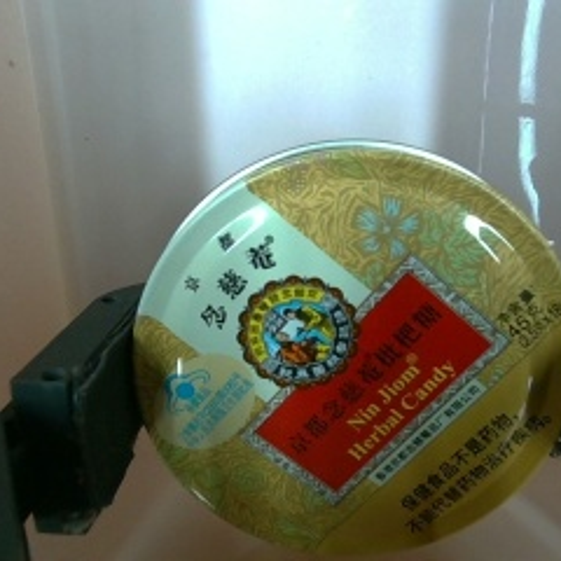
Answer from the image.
How far does the camera sit from the round candy tin, in m? Just the number.
Answer: 0.069
Looking at the picture, what's the actual width of the round candy tin, in m? Just the number.
Answer: 0.061
